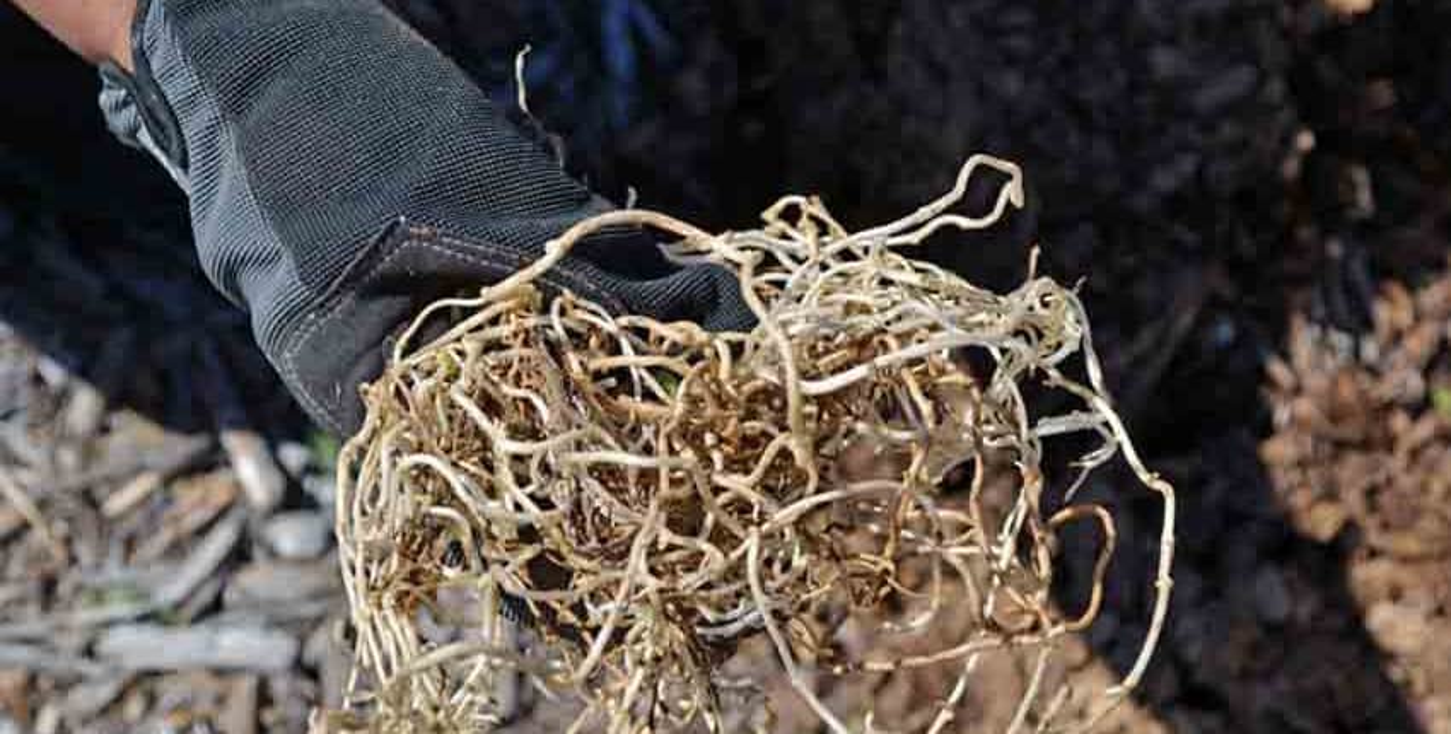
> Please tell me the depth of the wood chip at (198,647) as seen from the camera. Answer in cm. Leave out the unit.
91.2
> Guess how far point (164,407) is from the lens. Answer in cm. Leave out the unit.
94.3
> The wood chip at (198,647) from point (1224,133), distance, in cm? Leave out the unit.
39.7
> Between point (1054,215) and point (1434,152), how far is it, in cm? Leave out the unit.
15.4
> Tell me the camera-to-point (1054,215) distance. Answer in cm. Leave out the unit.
102.0
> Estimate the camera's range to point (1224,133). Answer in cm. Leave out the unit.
102.6
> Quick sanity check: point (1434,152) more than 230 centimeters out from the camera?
No.
